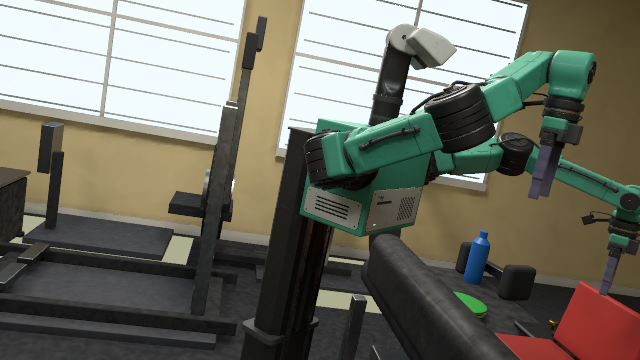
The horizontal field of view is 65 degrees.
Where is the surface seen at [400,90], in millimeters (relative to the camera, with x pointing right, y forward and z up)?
(169, 1056, 188)

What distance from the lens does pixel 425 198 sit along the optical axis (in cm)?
483.3

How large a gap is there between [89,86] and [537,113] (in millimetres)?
4049

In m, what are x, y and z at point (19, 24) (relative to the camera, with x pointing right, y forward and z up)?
(-2.380, 3.994, 1.232)

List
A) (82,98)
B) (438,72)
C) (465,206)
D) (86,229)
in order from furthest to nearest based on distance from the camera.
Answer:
(465,206)
(438,72)
(82,98)
(86,229)

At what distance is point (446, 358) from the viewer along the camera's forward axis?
4.116 ft

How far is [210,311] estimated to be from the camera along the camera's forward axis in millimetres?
2939

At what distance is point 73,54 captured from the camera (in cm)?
409.5

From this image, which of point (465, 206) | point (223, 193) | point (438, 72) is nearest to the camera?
point (223, 193)

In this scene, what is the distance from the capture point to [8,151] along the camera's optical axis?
4.19 m

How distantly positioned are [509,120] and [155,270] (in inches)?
135.77

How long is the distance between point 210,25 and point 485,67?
8.172ft

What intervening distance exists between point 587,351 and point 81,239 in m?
3.18

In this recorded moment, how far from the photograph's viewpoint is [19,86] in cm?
408.0

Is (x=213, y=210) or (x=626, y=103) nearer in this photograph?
(x=213, y=210)

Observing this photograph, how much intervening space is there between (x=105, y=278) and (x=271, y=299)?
2.39 metres

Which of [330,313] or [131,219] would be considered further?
[131,219]

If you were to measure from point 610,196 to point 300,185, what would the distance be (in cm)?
72.3

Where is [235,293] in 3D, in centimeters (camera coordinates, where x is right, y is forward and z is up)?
(-58.1, 346.5, -78.0)

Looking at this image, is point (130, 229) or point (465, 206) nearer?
point (130, 229)

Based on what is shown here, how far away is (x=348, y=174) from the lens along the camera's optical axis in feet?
2.83

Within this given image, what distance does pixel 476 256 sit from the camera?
205.7cm

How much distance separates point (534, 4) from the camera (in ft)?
15.18
